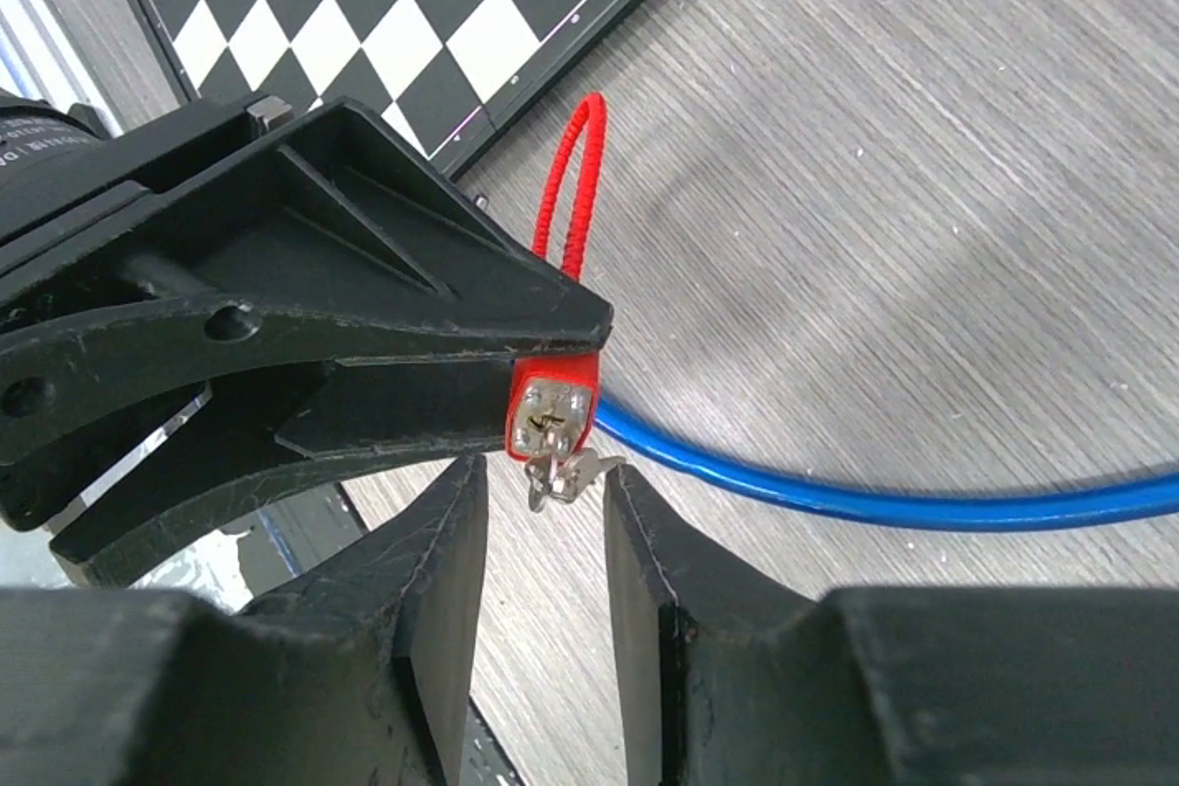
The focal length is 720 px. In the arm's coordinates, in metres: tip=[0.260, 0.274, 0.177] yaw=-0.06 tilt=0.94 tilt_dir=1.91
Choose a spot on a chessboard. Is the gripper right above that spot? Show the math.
Chessboard: pixel (445, 58)
Spot straight below the gripper: (740, 417)
Error right in the picture ≈ -0.128 m
Error up in the picture ≈ 0.160 m
Picture right, in the arm's axes = (cos(yaw), sin(yaw)) = (cos(-0.06), sin(-0.06)) = (0.998, -0.060)
Picture up, in the arm's axes = (-sin(yaw), cos(yaw)) = (0.060, 0.998)
Move = error right × picture right + error up × picture up = -0.128 × (0.998, -0.060) + 0.160 × (0.060, 0.998) = (-0.118, 0.167) m
New position = tip + move = (0.260, 0.274) + (-0.118, 0.167) = (0.142, 0.441) m
Length of the move = √((-0.118)² + 0.167²) = 0.204 m
Lined up (within 0.02 m)? 0.204 ≥ 0.02, so no
